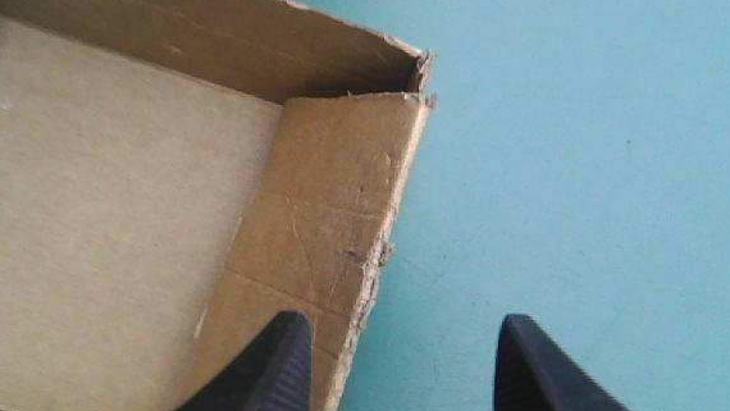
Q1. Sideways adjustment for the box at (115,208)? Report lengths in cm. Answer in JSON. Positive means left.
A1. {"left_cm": 13.3}

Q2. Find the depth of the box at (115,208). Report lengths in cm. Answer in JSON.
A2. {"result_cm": 29.7}

